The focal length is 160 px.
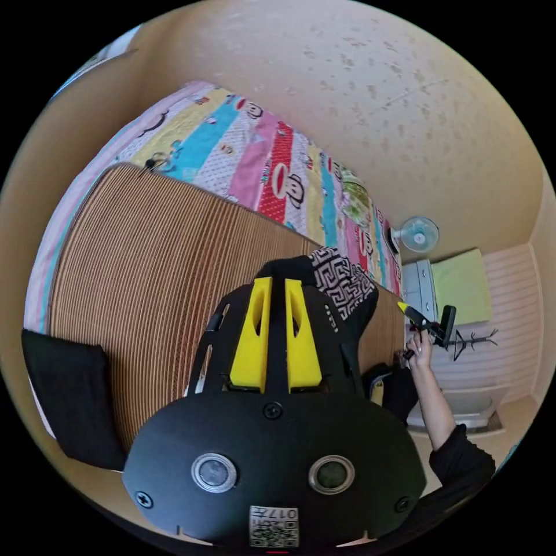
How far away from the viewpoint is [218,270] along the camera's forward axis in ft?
1.31

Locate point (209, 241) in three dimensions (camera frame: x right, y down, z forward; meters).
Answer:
(-0.187, -0.115, 0.396)

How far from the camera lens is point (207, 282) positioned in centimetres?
37.8

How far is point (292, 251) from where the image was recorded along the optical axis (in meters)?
0.56

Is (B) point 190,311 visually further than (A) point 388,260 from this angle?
No

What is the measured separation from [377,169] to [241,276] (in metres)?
1.28

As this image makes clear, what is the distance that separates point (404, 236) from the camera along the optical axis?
1.25 meters

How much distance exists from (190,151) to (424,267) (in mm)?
2796

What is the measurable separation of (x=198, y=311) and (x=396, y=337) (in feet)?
4.47

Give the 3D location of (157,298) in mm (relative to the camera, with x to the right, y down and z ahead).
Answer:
(-275, 30, 302)

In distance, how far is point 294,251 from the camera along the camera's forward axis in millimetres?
565

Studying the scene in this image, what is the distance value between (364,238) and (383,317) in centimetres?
54.3

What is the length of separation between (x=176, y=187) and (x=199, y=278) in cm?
27.3

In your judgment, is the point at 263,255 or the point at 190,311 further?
the point at 263,255

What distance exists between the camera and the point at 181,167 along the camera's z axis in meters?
0.37

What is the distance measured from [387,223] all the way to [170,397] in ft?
6.49

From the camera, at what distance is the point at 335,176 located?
35.32 inches

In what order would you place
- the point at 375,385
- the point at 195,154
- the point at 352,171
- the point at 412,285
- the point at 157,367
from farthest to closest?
the point at 412,285 > the point at 352,171 > the point at 375,385 > the point at 195,154 > the point at 157,367

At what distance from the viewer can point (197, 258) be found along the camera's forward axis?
37.1 cm

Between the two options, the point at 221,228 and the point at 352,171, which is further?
the point at 352,171

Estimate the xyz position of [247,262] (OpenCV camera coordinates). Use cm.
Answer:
(-9.5, -6.5, 45.2)

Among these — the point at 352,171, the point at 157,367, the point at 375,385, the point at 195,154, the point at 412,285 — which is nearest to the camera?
the point at 157,367

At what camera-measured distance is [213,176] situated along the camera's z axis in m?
0.43
